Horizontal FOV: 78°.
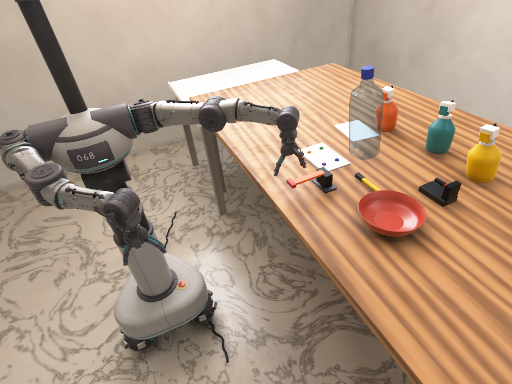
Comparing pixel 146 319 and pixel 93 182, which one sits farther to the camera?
pixel 146 319

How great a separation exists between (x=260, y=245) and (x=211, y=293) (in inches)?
19.03

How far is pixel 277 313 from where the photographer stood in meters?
1.567

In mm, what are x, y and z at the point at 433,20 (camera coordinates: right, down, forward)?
(1385, -1338, 2449)

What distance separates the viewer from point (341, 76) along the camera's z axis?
2058 mm

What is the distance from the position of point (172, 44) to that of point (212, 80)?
693 mm

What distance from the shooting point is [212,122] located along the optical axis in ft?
3.012

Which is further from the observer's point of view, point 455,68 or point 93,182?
point 455,68

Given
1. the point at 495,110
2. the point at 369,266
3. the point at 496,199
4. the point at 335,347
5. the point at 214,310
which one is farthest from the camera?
the point at 495,110

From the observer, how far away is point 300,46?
3.158 meters

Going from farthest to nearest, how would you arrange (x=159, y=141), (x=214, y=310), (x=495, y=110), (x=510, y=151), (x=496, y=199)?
(x=159, y=141), (x=495, y=110), (x=214, y=310), (x=510, y=151), (x=496, y=199)

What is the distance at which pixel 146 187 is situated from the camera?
8.405 feet

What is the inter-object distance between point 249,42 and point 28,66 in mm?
1802

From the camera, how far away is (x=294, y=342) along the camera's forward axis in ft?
4.738

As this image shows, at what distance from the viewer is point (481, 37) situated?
2.172 m

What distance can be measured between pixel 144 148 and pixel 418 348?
9.472ft

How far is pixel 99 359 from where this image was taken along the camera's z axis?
146.6 centimetres

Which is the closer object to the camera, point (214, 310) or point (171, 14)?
point (214, 310)

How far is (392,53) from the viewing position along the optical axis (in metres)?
2.910

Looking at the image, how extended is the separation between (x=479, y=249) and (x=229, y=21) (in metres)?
2.664

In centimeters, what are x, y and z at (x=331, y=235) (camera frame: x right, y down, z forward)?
(22.8, 13.1, 94.7)

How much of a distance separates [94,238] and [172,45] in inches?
67.05

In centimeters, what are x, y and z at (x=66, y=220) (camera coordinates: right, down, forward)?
(-139.8, 21.0, 231.6)
